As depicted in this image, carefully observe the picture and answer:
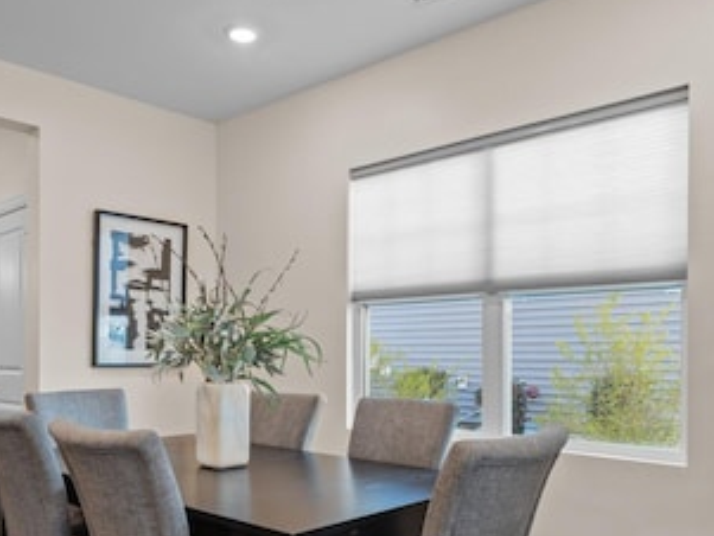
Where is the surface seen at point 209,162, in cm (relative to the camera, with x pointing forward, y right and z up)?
(483, -100, 69)

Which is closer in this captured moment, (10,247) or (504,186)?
(504,186)

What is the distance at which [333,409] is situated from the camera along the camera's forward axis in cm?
392

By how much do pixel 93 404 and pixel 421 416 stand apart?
5.03ft

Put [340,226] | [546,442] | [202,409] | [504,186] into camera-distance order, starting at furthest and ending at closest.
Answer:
[340,226], [504,186], [202,409], [546,442]

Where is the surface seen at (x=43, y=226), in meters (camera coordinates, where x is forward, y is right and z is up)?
(3.91, -1.74, 0.22)

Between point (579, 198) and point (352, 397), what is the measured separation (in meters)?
1.61

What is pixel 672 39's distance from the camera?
2.90 metres

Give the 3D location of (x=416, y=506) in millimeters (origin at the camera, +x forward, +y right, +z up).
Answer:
(1890, 162, -662)

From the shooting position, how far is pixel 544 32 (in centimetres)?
327

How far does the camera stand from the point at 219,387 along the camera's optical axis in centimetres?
240

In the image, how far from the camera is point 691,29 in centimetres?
285

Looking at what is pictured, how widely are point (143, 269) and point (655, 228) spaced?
291 cm

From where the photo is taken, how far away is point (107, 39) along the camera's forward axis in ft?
11.8

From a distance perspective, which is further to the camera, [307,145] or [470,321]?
[307,145]

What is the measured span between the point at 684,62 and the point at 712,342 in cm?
107

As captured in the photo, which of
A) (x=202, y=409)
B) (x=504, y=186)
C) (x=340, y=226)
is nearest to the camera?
(x=202, y=409)

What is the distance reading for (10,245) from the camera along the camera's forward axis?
4.55 metres

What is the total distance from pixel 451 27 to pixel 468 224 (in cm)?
92

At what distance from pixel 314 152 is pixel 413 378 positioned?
1452mm

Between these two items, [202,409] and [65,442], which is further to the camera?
[202,409]

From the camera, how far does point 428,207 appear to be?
12.0ft

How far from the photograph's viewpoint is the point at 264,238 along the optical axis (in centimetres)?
445
